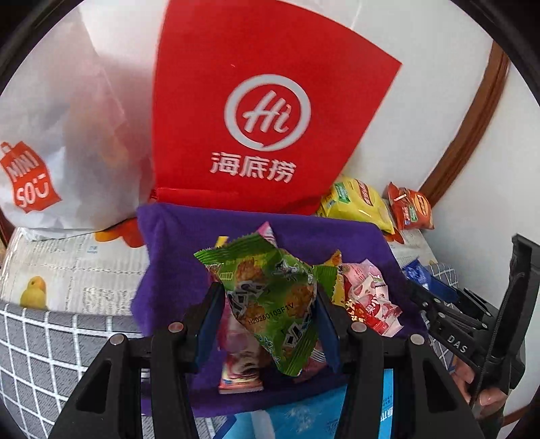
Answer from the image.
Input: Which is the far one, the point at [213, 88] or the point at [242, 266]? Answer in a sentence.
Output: It would be the point at [213, 88].
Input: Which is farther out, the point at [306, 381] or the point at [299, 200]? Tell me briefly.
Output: The point at [299, 200].
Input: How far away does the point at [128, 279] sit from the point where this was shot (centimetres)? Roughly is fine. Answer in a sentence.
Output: It's about 19 cm away.
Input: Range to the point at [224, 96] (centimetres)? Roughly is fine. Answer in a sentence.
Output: I'd say 15 cm.
